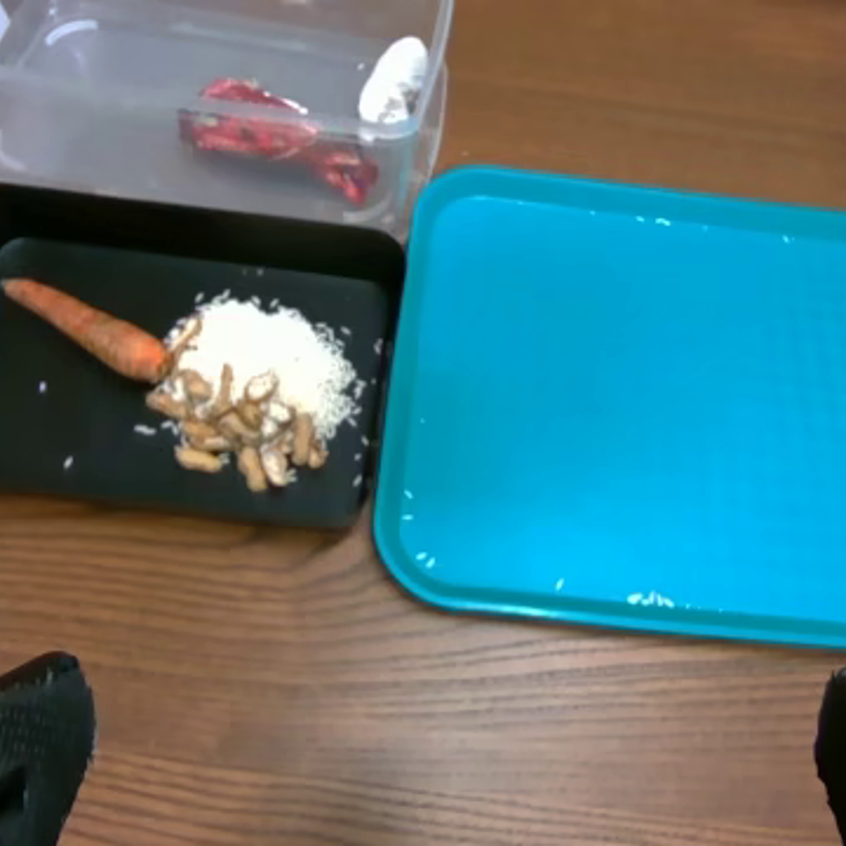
Operator: Which way is the thin orange carrot stick, left or right of the gripper jaws?
Robot: left
Operator: What is the projected distance from the fingertips to the thin orange carrot stick along the approach direction? Round it. Write numbers in words.
Robot: thirteen inches
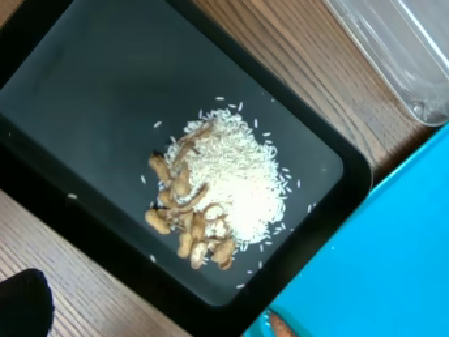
Operator: Which way is the black tray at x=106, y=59, left or right of the gripper jaws?
Robot: left
Operator: What is the projected distance from the fingertips to the black tray along the approach direction? Round it. Write numbers in words.
Robot: ten inches
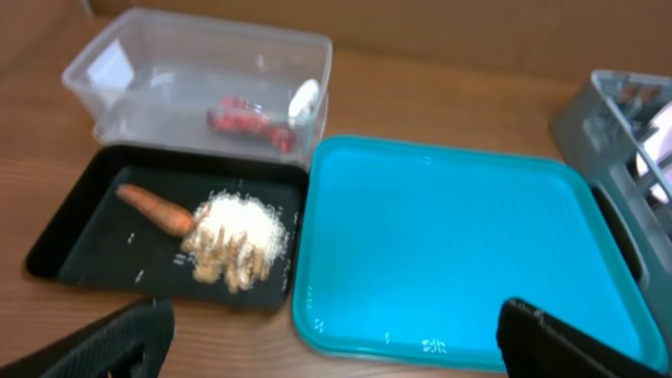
Operator: Which way is the black tray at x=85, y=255, left or right of the gripper jaws?
Robot: left
Operator: What is the projected distance from the fingertips to the black tray along the approach direction? Round it. Write numbers in words.
Robot: nine inches
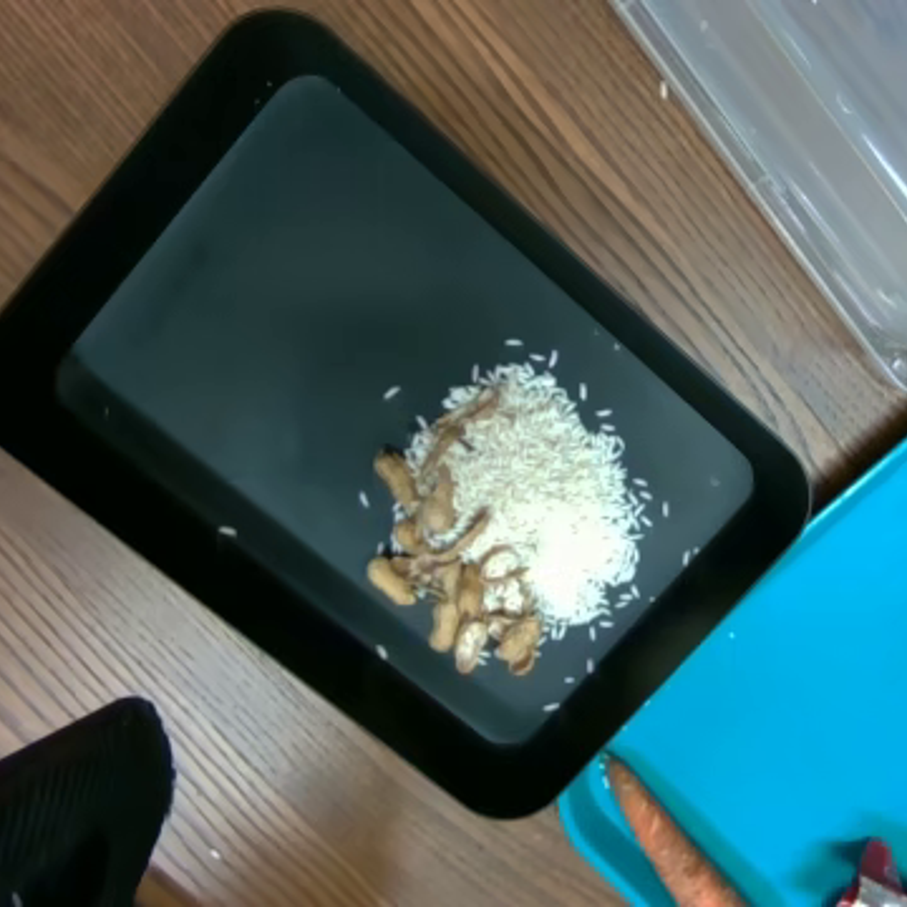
Operator: Which way is the black tray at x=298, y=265, left or right of the gripper jaws?
Robot: left
Operator: What is the projected distance from the fingertips to the black tray along the approach direction? Round it. Write numbers in words.
Robot: ten inches
